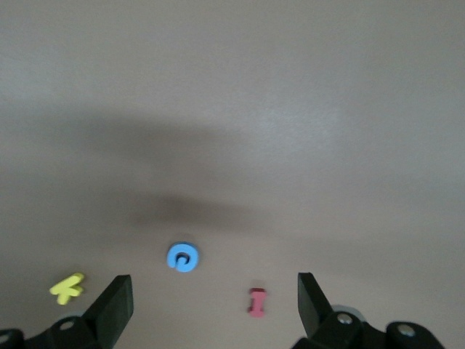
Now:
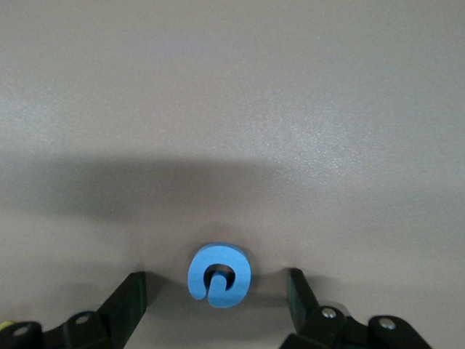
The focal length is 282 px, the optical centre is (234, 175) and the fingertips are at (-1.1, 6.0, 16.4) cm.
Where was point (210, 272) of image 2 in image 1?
[179, 255]
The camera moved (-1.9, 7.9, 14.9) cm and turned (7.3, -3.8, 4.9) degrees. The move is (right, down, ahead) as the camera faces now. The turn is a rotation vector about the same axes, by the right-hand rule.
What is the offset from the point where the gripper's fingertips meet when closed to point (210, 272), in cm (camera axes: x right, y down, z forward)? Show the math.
Same point in image 1: (179, 255)
Lens distortion: small
Corrected for the turn = (179, 255) rotated by (-7.3, 3.8, -4.9) degrees = (205, 298)
Disparity in y = 298 − 272 = 26 px
Pixels from centre = 298 − 175 = 123 px
Depth = (focal length × move down − pixels from centre × move ahead) / disparity = (282 × 7.9 − 123 × 14.9) / 26 = (2227.8 − 1832.7) / 26 = 395.1 / 26 = 15.2 cm
Right of the camera = (x − centre x) × depth / focal length = (210 − 234) × 15.2 / 282 = -1.3 cm
Down from the camera = (y − centre y) × depth / focal length = (272 − 175) × 15.2 / 282 = 5.2 cm
From the fingertips = (right, down, depth) − fingertips = (-1.3, 5.2, 15.2) − (-1.1, 6.0, 16.4) = (-0.2, -0.8, -1.2) cm
Between the fingers? yes
